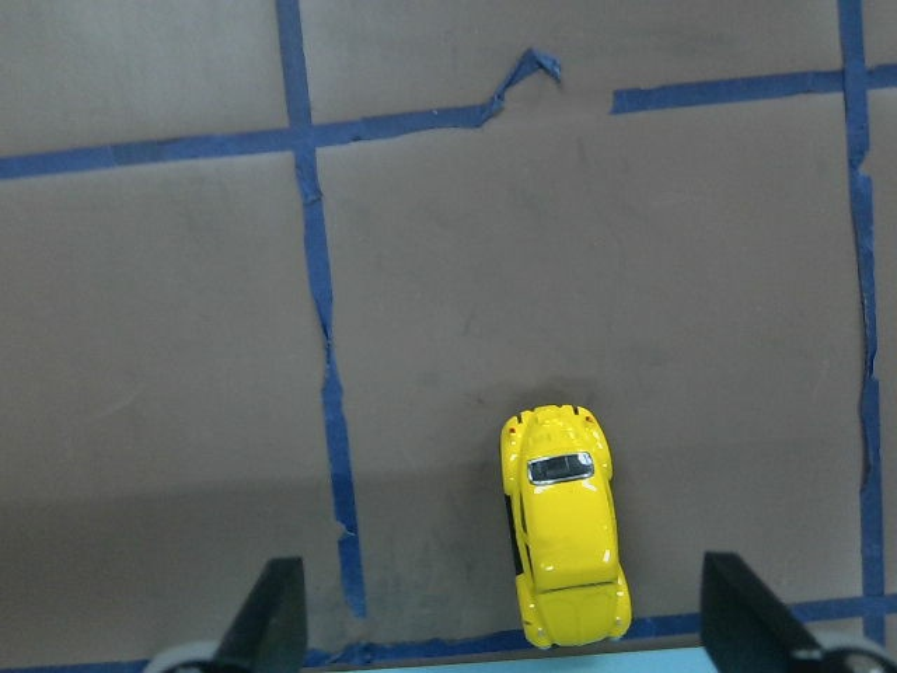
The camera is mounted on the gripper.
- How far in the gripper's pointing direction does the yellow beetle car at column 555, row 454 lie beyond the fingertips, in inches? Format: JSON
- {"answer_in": 4.1}
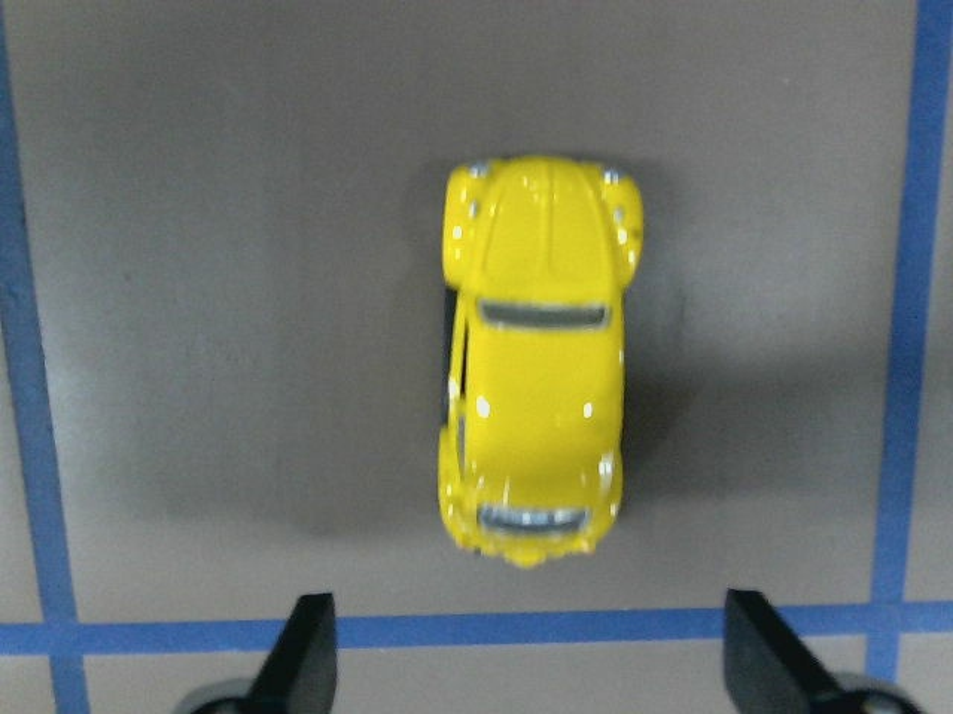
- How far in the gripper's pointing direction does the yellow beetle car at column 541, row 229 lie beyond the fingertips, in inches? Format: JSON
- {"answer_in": 0.3}
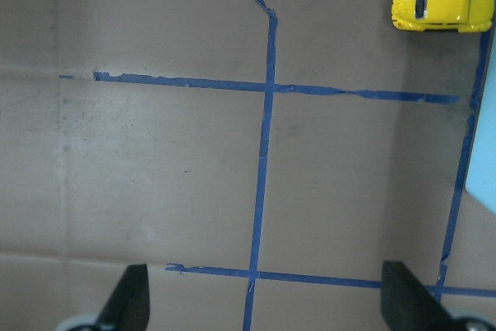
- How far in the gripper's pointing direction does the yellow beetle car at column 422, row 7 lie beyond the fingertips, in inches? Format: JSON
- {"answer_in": 9.7}
